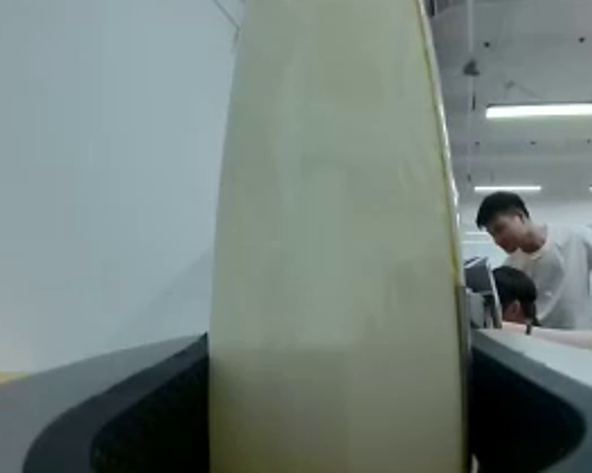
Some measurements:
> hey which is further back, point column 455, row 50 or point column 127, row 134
point column 455, row 50
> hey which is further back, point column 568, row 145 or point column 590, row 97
point column 568, row 145
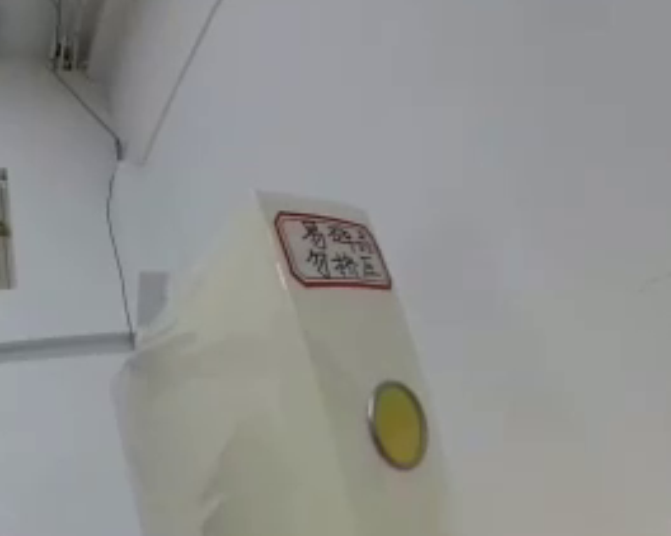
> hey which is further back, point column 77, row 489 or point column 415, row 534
point column 77, row 489
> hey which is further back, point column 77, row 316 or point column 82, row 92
point column 82, row 92
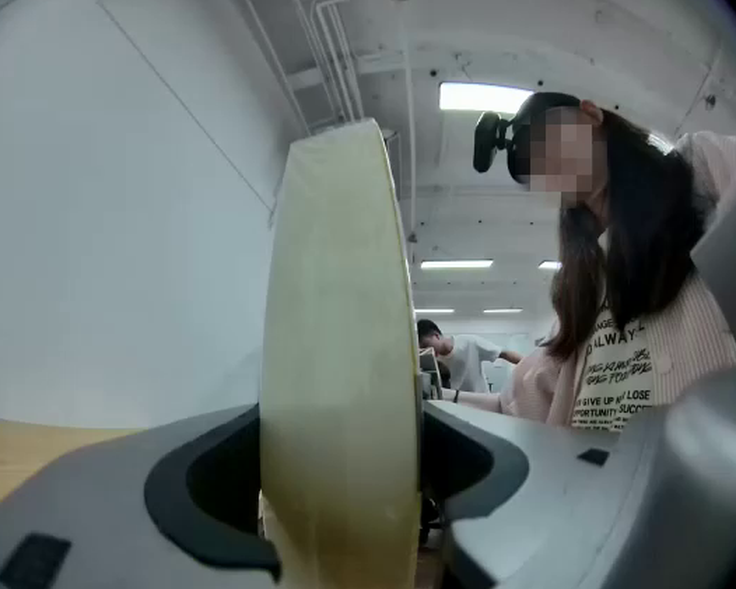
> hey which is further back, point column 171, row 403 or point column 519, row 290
point column 519, row 290
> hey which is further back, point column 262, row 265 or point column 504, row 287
point column 504, row 287
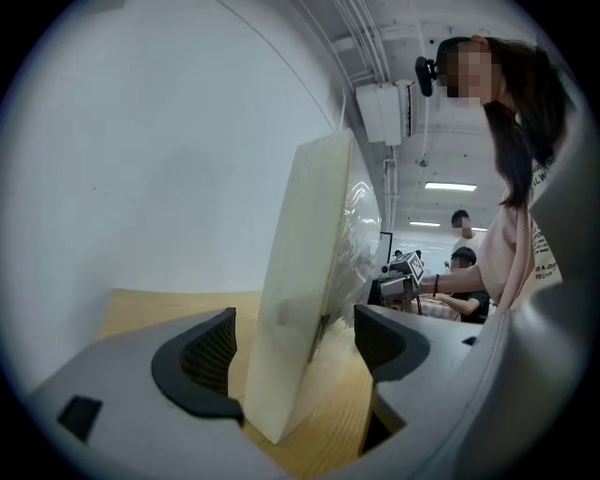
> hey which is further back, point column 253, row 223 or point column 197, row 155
point column 253, row 223
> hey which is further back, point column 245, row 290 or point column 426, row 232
point column 426, row 232
